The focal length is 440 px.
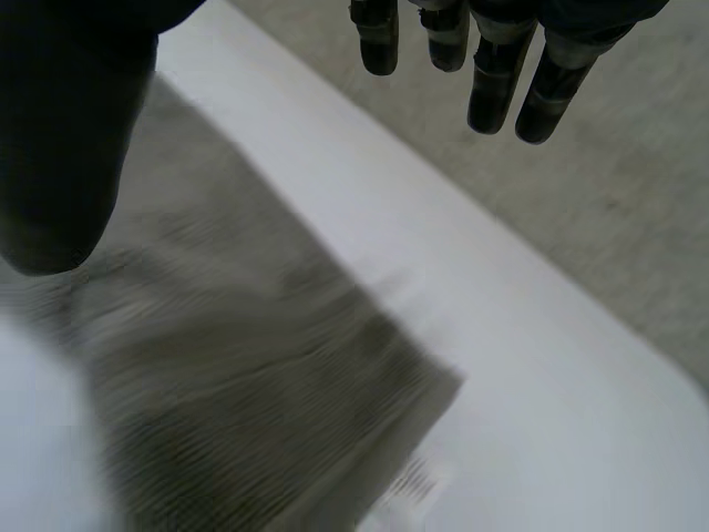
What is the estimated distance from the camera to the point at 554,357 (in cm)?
40.4

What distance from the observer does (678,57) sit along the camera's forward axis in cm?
47.6

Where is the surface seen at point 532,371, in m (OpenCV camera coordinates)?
(0.152, 0.092, 0.364)

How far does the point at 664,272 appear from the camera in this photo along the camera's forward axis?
53.3 cm

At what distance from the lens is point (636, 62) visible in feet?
1.626

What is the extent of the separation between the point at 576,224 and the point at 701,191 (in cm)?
13.4

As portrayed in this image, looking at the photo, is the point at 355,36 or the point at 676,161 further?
the point at 355,36

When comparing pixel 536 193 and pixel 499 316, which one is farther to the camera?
pixel 536 193

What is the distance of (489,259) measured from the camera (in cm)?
49.5

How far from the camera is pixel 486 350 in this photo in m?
0.355

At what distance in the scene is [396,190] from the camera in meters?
0.502

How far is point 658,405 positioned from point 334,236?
378 millimetres

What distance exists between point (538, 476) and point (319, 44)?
664 millimetres

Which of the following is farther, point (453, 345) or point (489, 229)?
point (489, 229)

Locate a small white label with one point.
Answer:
(415,481)

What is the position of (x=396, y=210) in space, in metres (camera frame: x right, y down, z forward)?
(0.048, -0.055, 0.462)

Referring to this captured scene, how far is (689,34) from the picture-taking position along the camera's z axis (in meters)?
0.467

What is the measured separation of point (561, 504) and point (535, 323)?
0.195 meters
